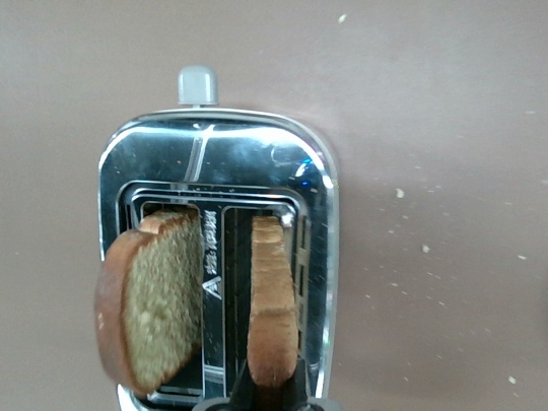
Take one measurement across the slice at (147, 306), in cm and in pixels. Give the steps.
True size: about 10.7 cm
Opposite edges: (146, 393), (150, 216)
Apparent size = sqrt((150 - 146)^2 + (393 - 216)^2) = 177 px
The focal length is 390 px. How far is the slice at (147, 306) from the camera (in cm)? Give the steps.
Depth = focal length * true size / apparent size = 390 * 10.7 / 177 = 23.6 cm
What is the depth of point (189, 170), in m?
0.23
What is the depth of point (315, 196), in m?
0.23
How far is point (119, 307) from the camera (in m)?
0.21
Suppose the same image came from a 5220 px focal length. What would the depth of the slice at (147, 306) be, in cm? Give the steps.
Depth = focal length * true size / apparent size = 5220 * 10.7 / 177 = 315.6 cm
